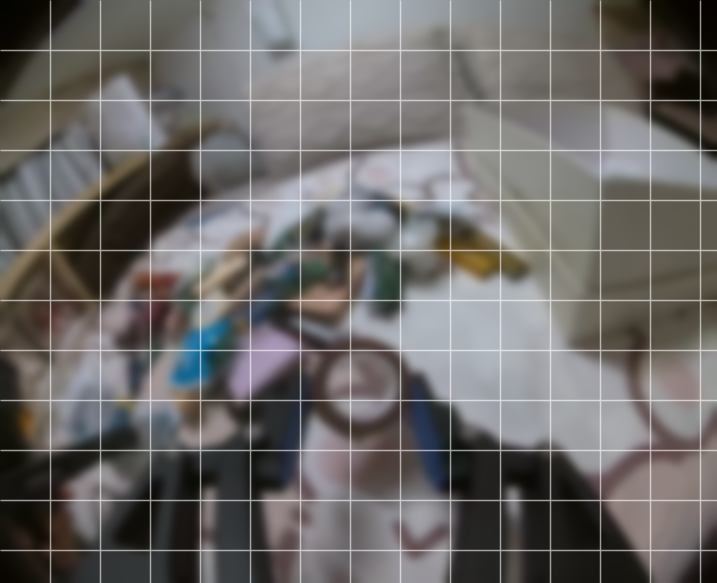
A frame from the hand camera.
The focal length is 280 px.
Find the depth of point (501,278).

20.6 cm

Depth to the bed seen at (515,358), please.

15.5 cm

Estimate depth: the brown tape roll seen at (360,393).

17.6 cm

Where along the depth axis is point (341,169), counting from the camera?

44.3 cm

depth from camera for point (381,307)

22.2 cm

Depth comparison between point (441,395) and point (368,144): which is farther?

point (368,144)

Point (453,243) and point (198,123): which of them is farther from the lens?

point (198,123)

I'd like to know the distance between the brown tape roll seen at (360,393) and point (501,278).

14.4 cm

